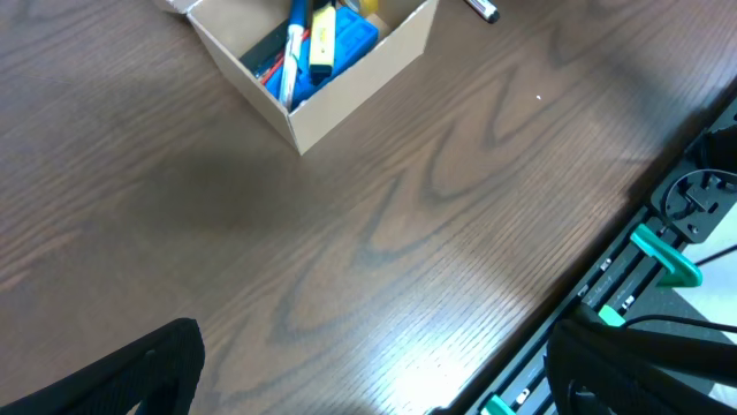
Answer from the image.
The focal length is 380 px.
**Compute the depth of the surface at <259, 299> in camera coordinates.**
37.2 centimetres or so.

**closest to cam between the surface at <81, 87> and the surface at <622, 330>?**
The surface at <622, 330> is nearer.

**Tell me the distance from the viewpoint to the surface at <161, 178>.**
The camera is 39.4 centimetres from the surface at <161, 178>.

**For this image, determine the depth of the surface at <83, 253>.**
Its depth is about 37.3 centimetres.

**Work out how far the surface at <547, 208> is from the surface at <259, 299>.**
Somewhere around 31.9 centimetres.

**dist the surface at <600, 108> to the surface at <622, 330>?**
They're about 26.4 centimetres apart.

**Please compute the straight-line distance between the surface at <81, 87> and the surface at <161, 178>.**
Close to 14.5 centimetres.

